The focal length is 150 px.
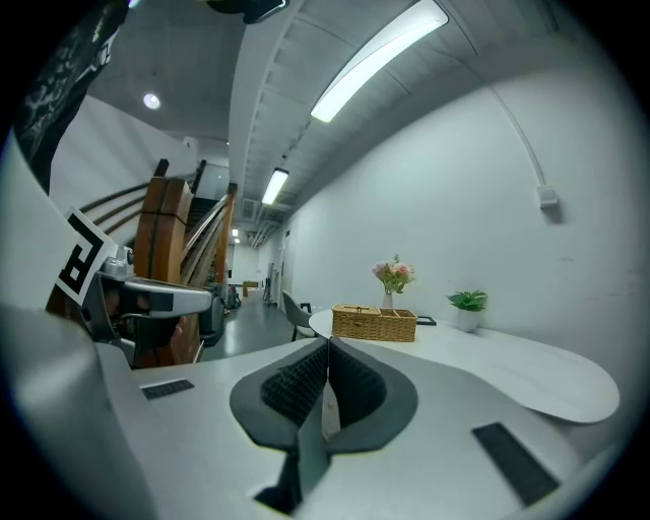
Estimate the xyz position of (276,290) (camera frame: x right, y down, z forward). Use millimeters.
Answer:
(-1416, 781, 4000)

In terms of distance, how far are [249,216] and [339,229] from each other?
369.9 cm

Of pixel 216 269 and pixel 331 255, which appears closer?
pixel 331 255

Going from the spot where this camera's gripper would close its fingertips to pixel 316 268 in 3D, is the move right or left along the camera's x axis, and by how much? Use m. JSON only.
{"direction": "left", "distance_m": 0.174}

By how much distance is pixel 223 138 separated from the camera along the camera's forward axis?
120.79 inches

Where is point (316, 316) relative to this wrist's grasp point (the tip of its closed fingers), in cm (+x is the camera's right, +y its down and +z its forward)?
(-6.2, 23.5, 68.4)

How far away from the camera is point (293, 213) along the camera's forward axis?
347.1 cm

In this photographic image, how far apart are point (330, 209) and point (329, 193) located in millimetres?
273

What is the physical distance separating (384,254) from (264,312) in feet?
10.235

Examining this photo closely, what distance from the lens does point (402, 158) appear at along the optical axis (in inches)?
41.36

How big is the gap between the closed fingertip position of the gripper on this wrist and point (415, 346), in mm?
526

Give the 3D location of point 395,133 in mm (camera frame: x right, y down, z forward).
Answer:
(603, -1173, 1105)

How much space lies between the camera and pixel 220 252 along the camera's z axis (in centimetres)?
228.0

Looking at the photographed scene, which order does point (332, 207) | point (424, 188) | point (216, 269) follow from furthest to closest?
point (216, 269) > point (332, 207) > point (424, 188)

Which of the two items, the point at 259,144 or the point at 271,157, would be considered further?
the point at 271,157

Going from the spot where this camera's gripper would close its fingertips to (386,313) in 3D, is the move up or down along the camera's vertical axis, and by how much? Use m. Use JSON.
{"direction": "down", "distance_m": 0.173}

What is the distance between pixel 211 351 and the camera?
136.8 cm

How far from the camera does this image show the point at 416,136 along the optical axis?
0.925m

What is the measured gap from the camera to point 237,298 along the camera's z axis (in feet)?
11.620

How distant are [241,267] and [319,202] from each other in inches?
130.28

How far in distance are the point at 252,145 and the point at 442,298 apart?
283.0cm

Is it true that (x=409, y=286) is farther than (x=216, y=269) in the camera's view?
No

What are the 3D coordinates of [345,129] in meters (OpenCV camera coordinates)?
(0.204, -1.648, 1.568)

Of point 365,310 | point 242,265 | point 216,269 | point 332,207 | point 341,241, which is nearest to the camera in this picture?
point 365,310

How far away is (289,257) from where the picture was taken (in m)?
3.306

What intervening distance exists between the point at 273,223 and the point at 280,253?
1.012 m

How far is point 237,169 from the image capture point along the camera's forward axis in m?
2.049
